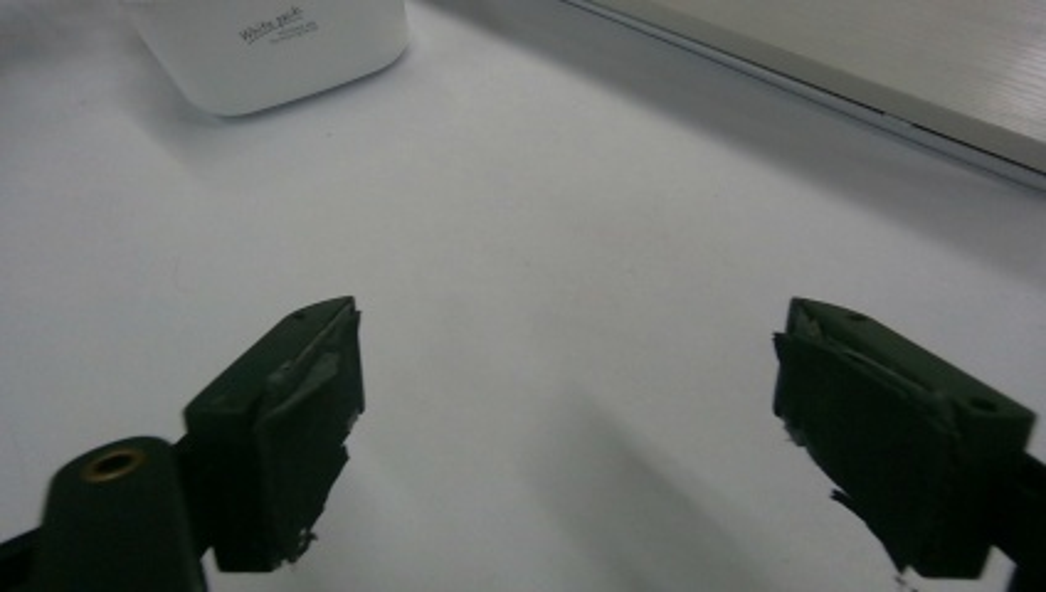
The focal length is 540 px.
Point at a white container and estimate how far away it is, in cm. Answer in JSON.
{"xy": [252, 55], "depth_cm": 21.3}
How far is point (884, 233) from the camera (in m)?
0.18
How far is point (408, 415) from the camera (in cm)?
15.2
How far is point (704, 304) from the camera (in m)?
0.17
